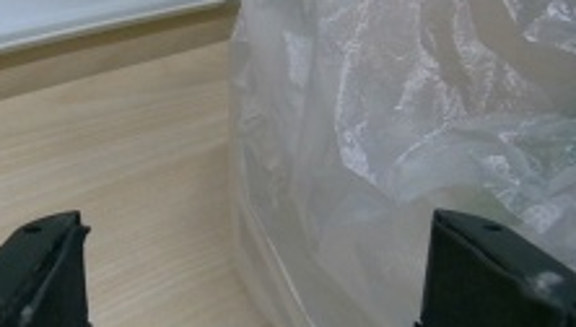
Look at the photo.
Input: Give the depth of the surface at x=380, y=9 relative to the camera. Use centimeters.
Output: ~15.9 centimeters
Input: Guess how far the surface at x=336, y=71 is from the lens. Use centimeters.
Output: ~15.6 centimeters
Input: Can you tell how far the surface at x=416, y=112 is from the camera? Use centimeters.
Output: ~15.4 centimeters
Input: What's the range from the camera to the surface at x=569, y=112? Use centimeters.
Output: ~14.8 centimeters
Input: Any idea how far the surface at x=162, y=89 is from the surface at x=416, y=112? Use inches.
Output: ~6.0 inches
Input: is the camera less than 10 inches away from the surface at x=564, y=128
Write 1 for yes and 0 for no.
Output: 1
